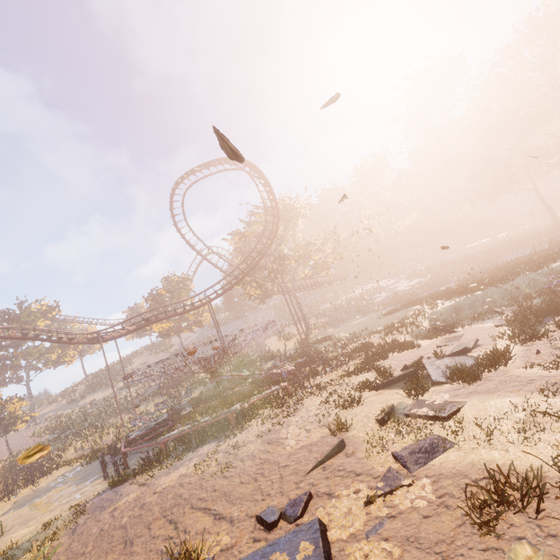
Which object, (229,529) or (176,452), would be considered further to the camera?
(176,452)

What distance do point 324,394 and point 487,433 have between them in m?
6.98

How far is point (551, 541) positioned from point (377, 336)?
1777 cm

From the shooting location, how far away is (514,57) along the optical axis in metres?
48.7

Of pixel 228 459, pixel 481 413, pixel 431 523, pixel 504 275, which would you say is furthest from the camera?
pixel 504 275

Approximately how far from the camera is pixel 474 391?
7801 mm

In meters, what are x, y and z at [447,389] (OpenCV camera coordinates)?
(5.03, 3.30, 8.59)

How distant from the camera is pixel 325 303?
61463 millimetres

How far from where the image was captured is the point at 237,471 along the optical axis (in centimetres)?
823

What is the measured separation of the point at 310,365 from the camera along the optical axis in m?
20.5

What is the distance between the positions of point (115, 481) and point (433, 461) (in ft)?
38.8

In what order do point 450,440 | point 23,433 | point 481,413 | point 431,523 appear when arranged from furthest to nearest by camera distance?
point 23,433 → point 481,413 → point 450,440 → point 431,523

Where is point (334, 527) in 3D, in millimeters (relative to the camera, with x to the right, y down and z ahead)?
(933, 4224, 4926)

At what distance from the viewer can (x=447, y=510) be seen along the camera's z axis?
14.4ft

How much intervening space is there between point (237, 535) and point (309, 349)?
20.4 m

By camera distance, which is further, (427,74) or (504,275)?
(427,74)

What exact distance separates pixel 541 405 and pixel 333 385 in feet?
25.2

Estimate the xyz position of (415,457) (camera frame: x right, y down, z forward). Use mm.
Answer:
(2775, 3633, 5889)

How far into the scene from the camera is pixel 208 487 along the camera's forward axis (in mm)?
7831

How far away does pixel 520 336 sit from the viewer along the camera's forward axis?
10518 mm

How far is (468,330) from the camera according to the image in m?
14.4

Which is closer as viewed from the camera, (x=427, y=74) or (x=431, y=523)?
(x=431, y=523)

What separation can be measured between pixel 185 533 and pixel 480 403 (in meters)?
7.65
